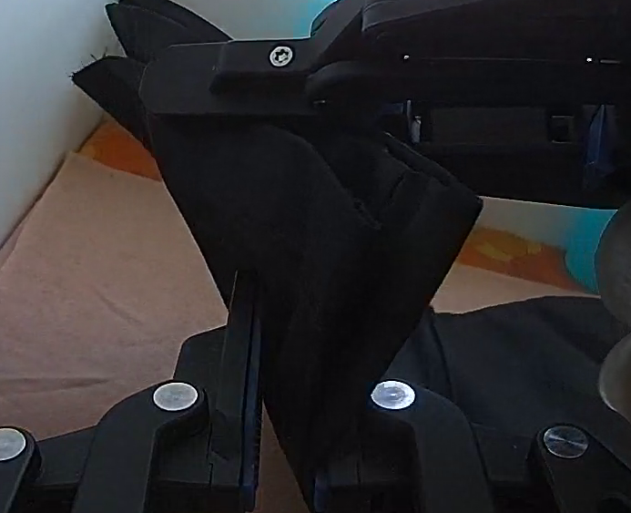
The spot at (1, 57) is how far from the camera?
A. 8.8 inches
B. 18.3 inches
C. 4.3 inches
A

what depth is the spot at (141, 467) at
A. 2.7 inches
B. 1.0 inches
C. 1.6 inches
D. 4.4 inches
A

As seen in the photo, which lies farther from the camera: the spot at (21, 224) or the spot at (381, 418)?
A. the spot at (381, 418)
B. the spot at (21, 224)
B

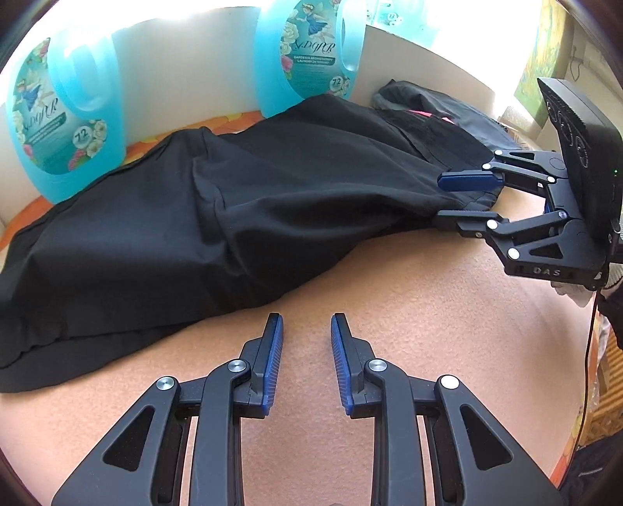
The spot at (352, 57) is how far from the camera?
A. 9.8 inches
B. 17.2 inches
A

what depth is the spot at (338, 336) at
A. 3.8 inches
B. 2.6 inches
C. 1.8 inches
A

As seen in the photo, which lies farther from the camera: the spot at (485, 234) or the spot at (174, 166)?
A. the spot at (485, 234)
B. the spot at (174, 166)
B

